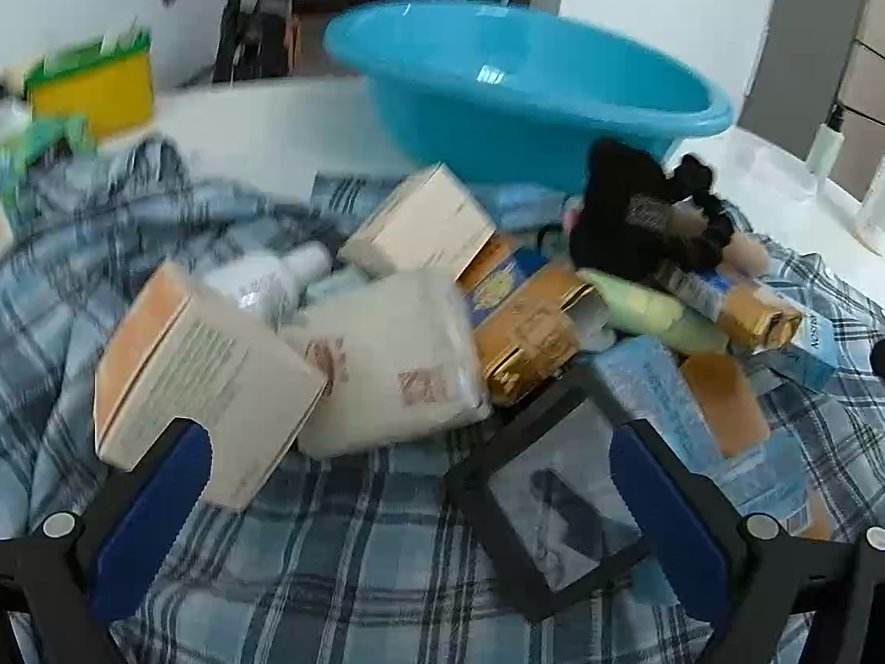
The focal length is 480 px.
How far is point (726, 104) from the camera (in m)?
0.309
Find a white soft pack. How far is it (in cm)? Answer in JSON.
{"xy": [404, 357], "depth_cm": 16.9}
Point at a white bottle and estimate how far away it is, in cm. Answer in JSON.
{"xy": [275, 283], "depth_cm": 22.0}
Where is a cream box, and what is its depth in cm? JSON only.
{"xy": [200, 373], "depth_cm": 13.3}
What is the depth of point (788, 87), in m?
1.321
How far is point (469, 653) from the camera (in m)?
0.131
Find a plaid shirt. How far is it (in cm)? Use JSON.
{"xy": [334, 601], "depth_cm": 14.3}
